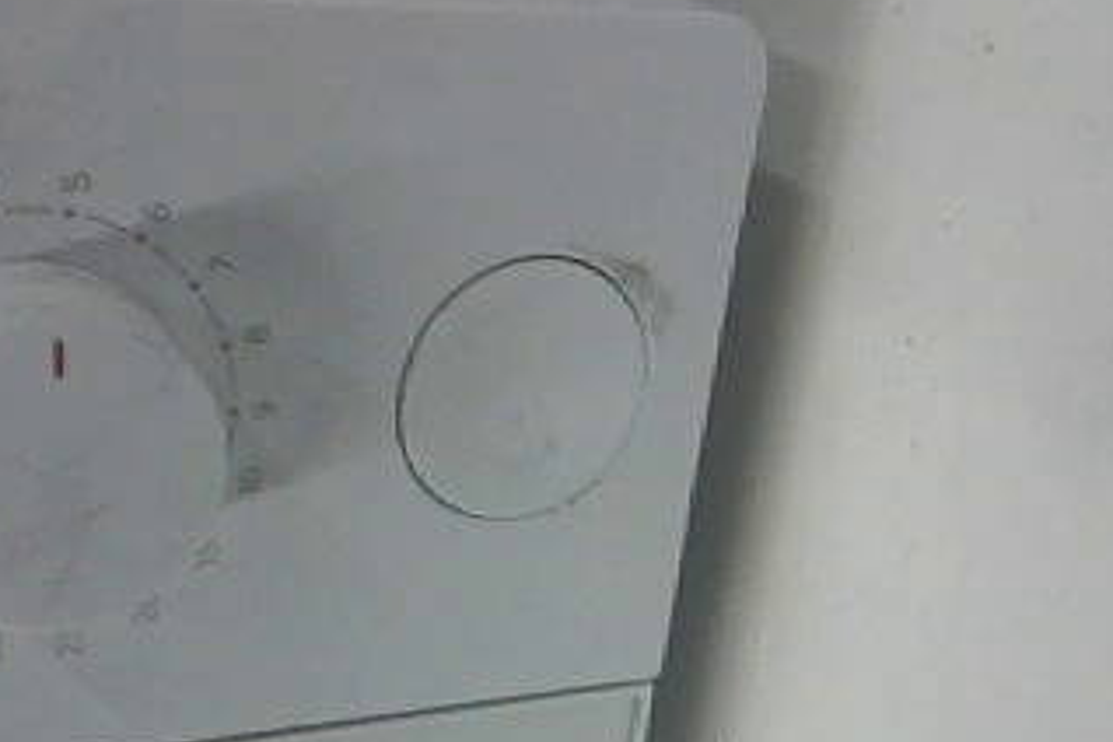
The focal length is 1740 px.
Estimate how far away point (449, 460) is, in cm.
22.1
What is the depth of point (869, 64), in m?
0.224
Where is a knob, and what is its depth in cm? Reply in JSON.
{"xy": [50, 463], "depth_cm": 18.5}
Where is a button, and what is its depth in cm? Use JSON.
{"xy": [516, 383], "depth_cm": 22.0}
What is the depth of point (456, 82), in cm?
20.0
